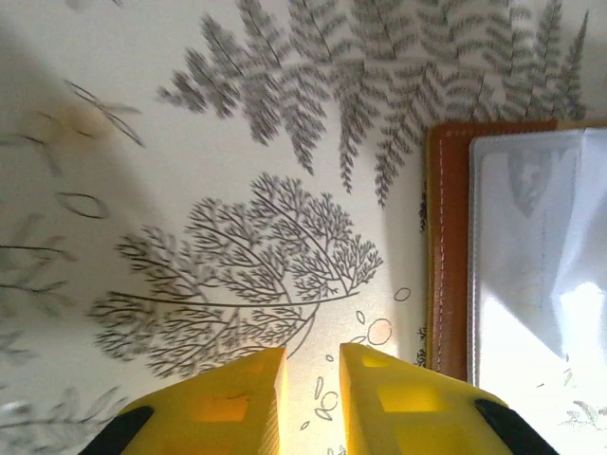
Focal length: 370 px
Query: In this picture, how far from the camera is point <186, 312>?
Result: 89 millimetres
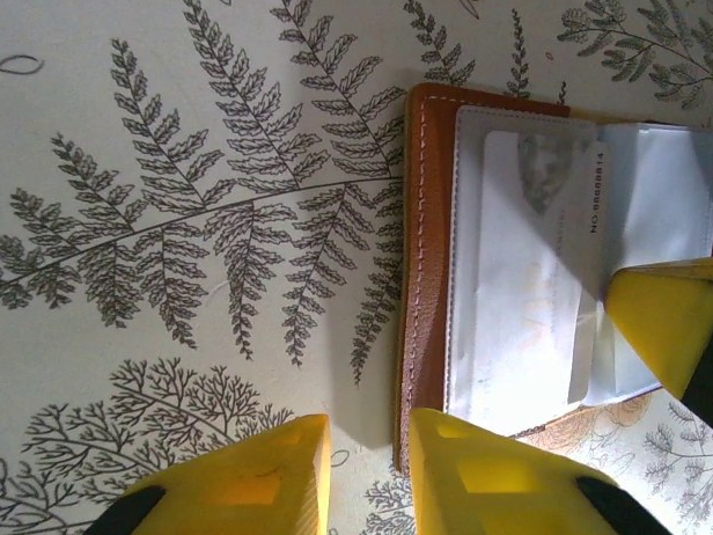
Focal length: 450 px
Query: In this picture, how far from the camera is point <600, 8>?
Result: 143 millimetres
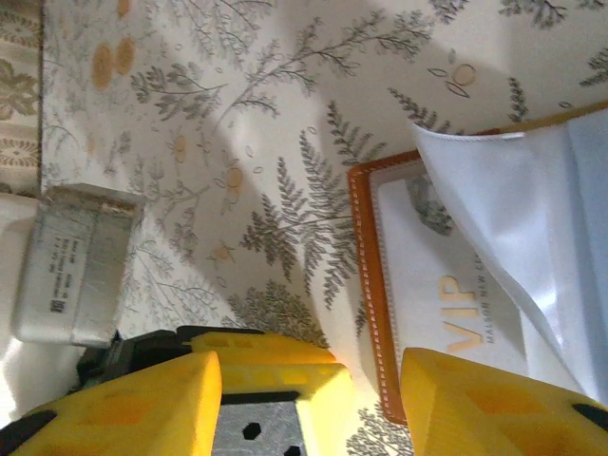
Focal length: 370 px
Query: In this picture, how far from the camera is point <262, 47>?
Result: 190 millimetres
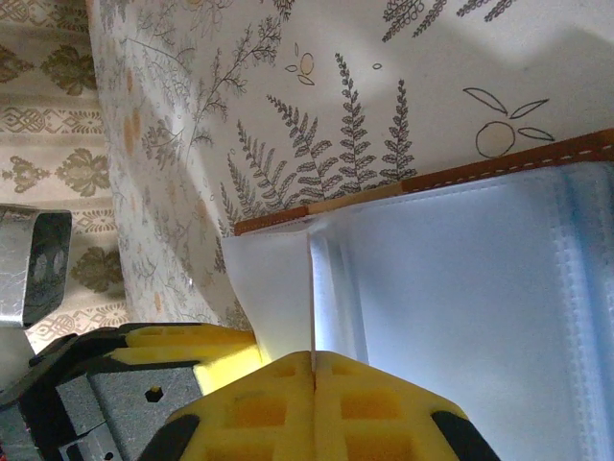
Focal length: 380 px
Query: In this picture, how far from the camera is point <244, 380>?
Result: 76 millimetres
